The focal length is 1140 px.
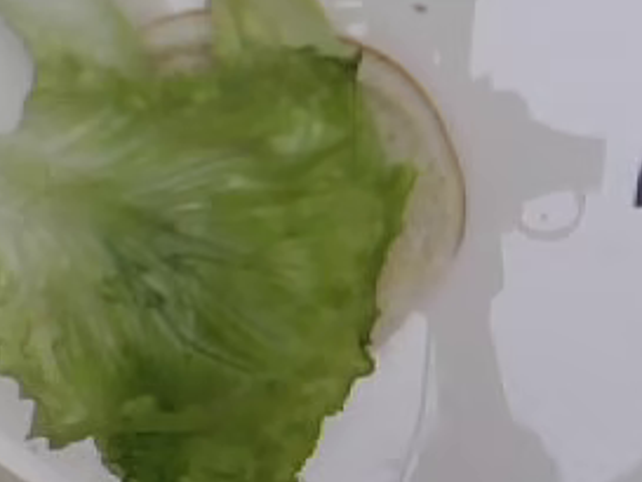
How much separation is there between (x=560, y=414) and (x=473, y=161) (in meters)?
0.061

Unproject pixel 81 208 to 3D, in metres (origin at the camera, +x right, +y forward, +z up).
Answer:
(-0.046, 0.219, 0.006)

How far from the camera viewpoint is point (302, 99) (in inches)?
8.44

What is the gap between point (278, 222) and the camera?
220 millimetres

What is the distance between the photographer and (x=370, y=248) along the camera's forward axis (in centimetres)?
22.3

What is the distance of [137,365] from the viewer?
0.729 feet

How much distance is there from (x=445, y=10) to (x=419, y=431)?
0.094 metres

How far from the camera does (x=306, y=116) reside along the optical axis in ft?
0.705

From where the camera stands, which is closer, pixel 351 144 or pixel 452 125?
pixel 351 144

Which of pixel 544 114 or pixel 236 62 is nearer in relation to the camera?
pixel 236 62

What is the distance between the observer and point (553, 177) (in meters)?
0.247

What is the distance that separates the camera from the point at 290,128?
0.216m

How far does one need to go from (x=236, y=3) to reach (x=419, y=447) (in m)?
0.108

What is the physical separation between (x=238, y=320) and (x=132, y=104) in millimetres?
46

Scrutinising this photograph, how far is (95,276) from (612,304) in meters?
0.112

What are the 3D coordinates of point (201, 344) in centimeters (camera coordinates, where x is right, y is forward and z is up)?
(-2.3, 22.2, -2.0)

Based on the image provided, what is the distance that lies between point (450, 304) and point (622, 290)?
0.036m

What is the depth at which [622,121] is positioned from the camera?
24.4 centimetres

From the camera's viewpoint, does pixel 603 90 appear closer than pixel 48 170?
No

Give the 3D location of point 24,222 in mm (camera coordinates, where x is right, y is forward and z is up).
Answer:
(-57, 220, 4)

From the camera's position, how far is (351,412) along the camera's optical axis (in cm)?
26.3
